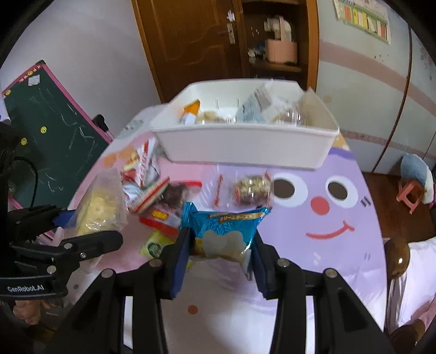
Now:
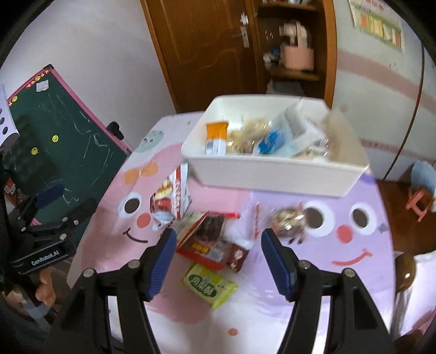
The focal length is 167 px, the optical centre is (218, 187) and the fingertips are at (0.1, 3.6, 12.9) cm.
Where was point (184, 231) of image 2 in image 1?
[144, 197]
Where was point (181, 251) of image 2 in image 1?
[142, 219]
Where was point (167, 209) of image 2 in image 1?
[132, 179]
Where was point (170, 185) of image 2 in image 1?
[137, 157]
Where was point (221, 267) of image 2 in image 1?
[177, 232]
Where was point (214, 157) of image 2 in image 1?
[179, 128]
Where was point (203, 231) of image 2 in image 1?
[165, 200]
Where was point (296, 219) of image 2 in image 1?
[259, 185]
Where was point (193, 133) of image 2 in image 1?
[165, 111]
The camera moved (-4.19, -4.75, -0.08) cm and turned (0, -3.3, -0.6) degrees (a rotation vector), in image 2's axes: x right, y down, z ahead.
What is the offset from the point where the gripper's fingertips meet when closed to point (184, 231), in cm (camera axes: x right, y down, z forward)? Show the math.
Same point in image 1: (144, 197)
Lens distortion: small
Without the rotation = (144, 197) rotated by (0, 3.3, 0.6) degrees = (155, 196)
Shift in y = 196 − 231 = -35 px
Pixels from centre = 196 − 187 = 9 px
Depth = (focal length × move down − pixels from centre × move ahead) ÷ shift = (167 × (-4.75) − 9 × (-0.08)) ÷ (-35) = (-793.25 − (-0.72)) ÷ (-35) = -792.53 ÷ (-35) = 22.6 cm
Right of the camera ≈ -4.8 cm
Down from the camera ≈ 6.2 cm
Offset = (right, down, depth) − fingertips = (-4.8, 6.2, 22.6) − (0.1, 3.6, 12.9) = (-4.9, 2.6, 9.7) cm
Between the fingers? no
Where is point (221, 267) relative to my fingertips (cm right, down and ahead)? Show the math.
Same point in image 1: (177, 232)
Lens distortion: too large to triangulate
Depth ≈ 19.9 cm
Right of the camera ≈ 0.4 cm
Down from the camera ≈ 10.4 cm
Offset = (right, down, depth) − fingertips = (0.4, 10.4, 19.9) − (0.1, 3.6, 12.9) = (0.3, 6.8, 7.0) cm
Between the fingers? no
